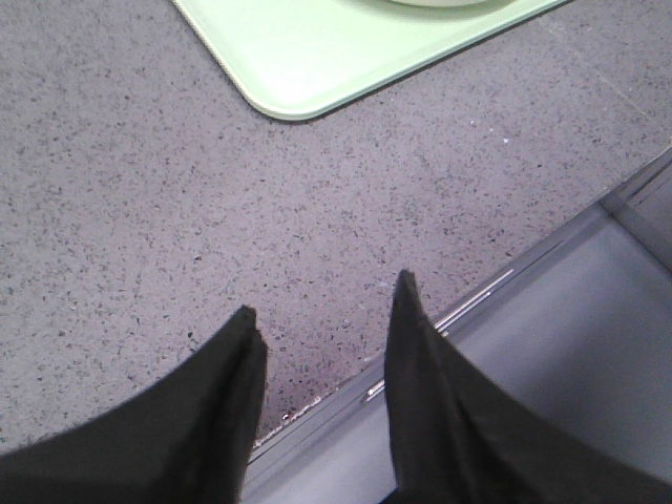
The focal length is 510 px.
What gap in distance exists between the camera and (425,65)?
373 mm

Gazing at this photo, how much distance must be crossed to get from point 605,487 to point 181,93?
0.325 meters

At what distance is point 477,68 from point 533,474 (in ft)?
1.171

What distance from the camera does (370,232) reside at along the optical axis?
11.86 inches

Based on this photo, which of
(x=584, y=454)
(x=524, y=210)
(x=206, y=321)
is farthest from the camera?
(x=524, y=210)

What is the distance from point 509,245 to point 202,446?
10.38 inches

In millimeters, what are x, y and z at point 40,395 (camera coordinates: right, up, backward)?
(-136, -77, -239)

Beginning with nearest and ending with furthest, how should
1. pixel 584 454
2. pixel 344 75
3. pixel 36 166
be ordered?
1. pixel 584 454
2. pixel 36 166
3. pixel 344 75

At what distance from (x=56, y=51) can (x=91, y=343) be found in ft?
0.660

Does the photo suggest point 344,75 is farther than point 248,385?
Yes

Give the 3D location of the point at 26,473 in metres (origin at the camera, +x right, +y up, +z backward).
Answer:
(-0.035, -0.028, -0.059)

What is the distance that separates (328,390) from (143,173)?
6.40 inches

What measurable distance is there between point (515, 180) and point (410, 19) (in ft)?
0.497

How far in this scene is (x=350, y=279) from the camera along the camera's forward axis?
0.285 m

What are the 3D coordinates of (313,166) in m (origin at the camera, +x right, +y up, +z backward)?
(-0.015, 0.039, -0.319)

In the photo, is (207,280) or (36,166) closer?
(207,280)

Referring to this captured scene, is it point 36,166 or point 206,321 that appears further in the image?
point 36,166

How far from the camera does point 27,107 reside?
0.314 meters

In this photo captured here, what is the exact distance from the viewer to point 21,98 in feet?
1.039

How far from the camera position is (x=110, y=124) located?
315 mm

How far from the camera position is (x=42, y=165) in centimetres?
29.6

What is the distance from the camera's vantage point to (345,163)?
1.061 feet

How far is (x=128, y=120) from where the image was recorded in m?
0.319
